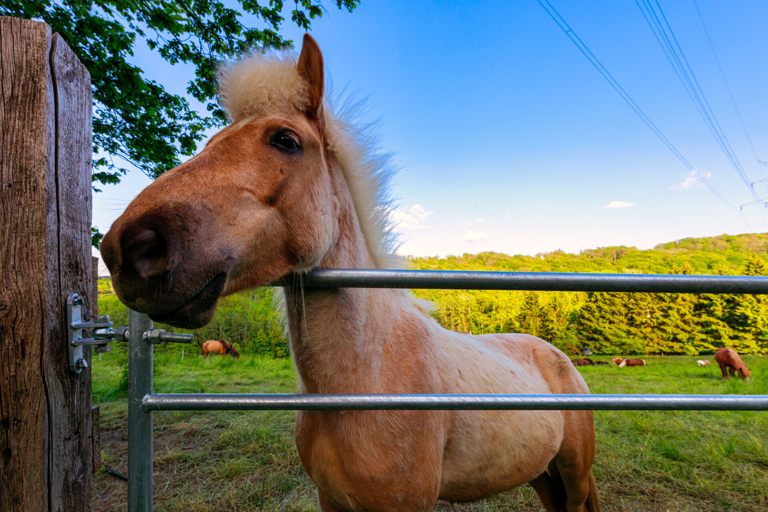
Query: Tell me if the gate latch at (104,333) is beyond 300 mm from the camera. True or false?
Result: true
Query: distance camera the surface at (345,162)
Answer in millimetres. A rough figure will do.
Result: ~902 mm
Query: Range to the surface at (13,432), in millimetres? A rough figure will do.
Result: ~545 mm
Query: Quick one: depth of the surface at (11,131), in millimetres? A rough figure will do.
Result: ~562 mm
